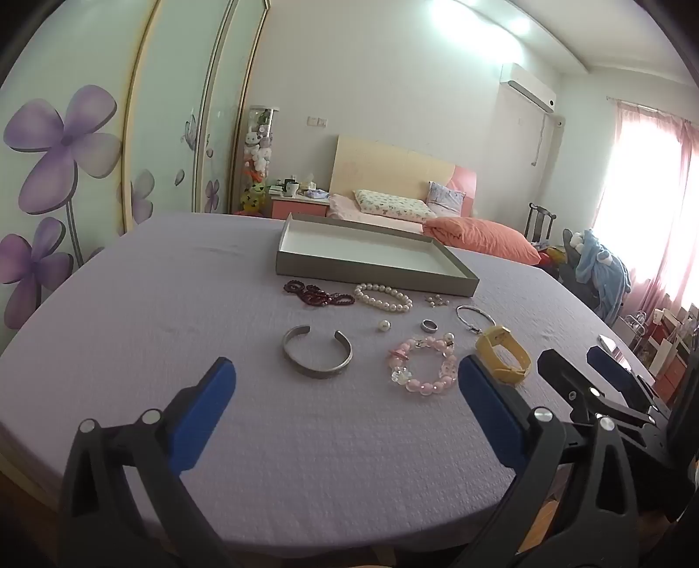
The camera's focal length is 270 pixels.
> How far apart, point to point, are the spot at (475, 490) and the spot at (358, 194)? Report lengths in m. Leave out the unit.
2.22
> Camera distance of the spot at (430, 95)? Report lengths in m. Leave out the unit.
2.02
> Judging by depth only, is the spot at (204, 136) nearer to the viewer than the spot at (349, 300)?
no
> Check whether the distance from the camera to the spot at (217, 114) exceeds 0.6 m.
yes
